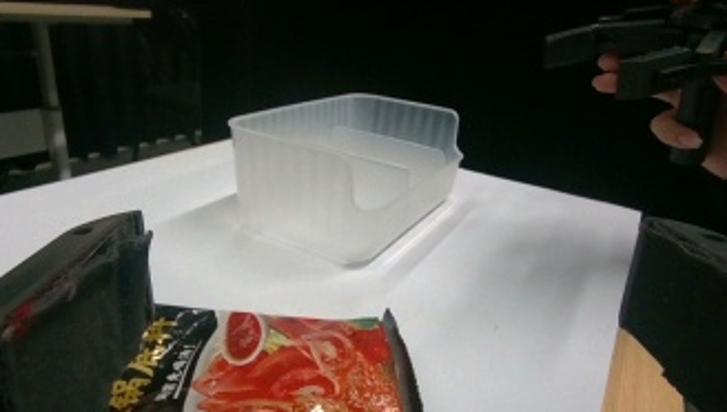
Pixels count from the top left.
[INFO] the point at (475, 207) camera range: 524 mm.
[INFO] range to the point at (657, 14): 375 mm.
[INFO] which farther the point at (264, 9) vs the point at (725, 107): The point at (264, 9).
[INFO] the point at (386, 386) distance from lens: 211 mm.
